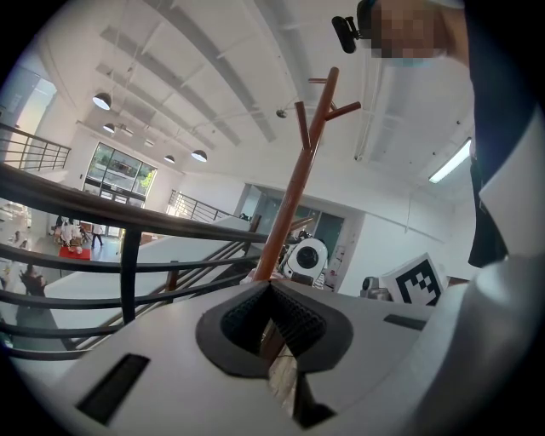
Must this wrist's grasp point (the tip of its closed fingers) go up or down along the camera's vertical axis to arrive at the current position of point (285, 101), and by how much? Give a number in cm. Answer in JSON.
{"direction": "up", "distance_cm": 259.2}

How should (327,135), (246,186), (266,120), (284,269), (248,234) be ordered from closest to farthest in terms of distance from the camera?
(248,234) → (284,269) → (327,135) → (266,120) → (246,186)

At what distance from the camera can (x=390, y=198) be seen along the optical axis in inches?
90.52

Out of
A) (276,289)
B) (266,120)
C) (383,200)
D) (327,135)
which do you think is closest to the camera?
(276,289)

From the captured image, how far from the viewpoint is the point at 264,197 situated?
502.1cm

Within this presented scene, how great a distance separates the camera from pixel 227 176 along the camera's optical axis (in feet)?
13.741

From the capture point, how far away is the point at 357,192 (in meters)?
2.615

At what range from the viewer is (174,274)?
1.853m

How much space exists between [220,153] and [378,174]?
17.207 feet

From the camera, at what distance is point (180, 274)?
2.091 m

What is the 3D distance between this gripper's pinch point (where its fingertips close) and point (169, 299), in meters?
0.739

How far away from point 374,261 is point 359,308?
10.554ft

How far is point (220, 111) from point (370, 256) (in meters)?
5.289

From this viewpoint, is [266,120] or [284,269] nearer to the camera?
[284,269]

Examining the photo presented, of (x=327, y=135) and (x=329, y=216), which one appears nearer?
(x=327, y=135)

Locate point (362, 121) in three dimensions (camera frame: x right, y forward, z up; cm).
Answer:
(162.7, 167.5, 172.6)

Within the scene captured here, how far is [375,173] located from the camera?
251.6 cm

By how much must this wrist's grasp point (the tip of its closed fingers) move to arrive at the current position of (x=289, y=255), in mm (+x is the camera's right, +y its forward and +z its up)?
(155, 1011, -288)

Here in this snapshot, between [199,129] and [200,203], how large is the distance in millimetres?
2706

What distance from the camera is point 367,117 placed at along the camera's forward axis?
1.556 meters

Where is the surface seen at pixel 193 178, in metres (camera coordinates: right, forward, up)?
(-3.409, 5.052, 1.755)

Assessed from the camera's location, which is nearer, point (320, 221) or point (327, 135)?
point (327, 135)

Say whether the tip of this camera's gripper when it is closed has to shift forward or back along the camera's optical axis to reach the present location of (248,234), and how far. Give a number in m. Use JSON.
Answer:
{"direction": "forward", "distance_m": 0.853}

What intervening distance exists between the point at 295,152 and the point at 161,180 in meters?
5.630

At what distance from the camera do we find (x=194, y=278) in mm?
2435

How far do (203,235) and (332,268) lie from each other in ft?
13.361

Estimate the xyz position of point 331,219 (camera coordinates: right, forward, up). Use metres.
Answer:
(2.222, 4.438, -0.047)
